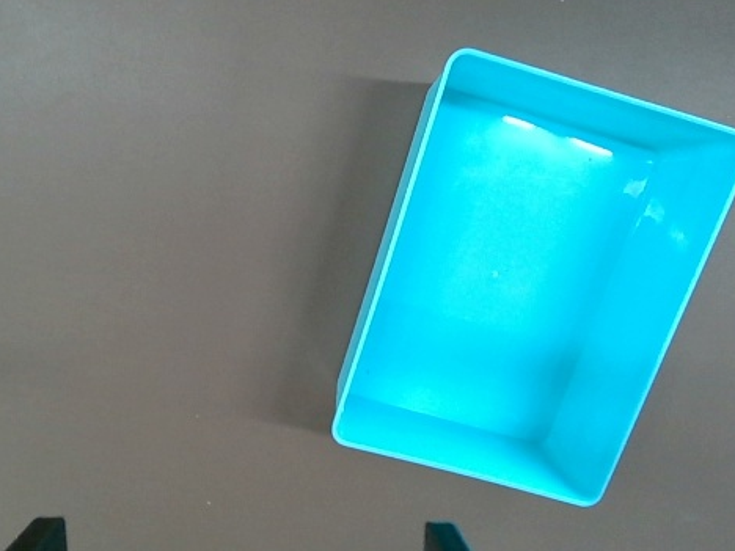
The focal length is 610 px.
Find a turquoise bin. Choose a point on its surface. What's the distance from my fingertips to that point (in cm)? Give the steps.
Where the fingertips would meet: at (251, 535), depth ≈ 16.4 cm
Turquoise bin: at (561, 206), depth ≈ 55.6 cm
Forward = object depth - fingertip depth = 55.6 - 16.4 = 39.2 cm
Right of the fingertips ≈ 25.9 cm
Down from the fingertips ≈ -15.9 cm
Straight-line distance = √(forward² + right² + down²) = √(39.2² + 25.9² + (-15.9)²) = 49.6 cm
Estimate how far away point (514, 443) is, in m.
0.598
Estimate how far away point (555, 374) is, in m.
0.591
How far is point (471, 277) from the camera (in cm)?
57.2
